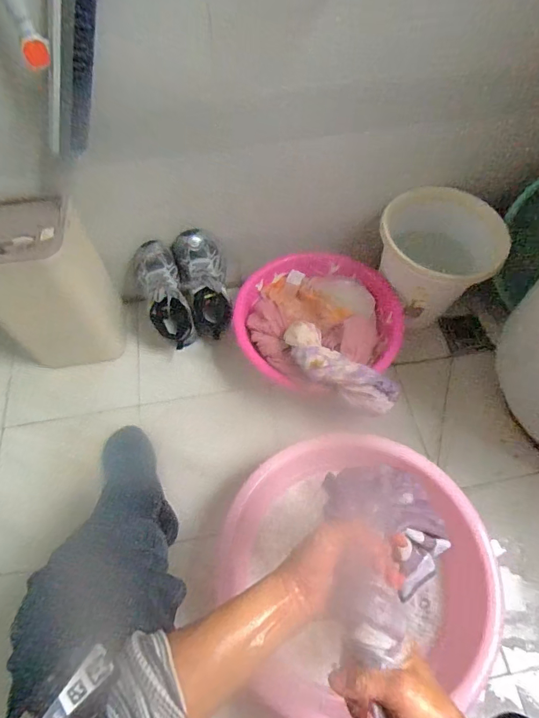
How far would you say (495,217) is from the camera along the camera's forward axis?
2.731 feet

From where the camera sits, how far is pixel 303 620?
0.37 m

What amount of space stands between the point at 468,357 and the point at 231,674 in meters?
0.86

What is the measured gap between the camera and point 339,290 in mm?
970

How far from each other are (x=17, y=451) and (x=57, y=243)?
45.5cm

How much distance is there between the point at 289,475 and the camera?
757mm

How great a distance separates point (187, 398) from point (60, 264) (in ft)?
1.29

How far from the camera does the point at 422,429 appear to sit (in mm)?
885

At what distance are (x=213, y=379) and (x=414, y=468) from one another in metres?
0.49

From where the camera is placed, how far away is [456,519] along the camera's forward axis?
691mm

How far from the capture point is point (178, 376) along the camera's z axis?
3.179ft

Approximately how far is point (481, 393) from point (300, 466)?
1.555 feet

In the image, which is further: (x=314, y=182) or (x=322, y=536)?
(x=314, y=182)

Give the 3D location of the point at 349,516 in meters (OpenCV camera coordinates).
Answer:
(0.080, 0.158, 0.409)

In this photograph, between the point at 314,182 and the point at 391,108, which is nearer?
the point at 391,108

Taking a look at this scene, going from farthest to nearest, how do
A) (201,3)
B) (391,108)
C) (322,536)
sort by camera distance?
(391,108) > (201,3) > (322,536)

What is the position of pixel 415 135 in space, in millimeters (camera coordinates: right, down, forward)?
(307, -470, 858)

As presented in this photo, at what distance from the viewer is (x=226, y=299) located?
946 mm

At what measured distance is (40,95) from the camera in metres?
0.60

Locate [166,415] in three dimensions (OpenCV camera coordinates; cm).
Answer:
(-23.8, 13.0, 94.0)

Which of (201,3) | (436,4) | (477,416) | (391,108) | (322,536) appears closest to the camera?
(322,536)

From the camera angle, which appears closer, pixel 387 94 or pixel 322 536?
pixel 322 536

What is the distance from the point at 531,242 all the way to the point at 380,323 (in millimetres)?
387
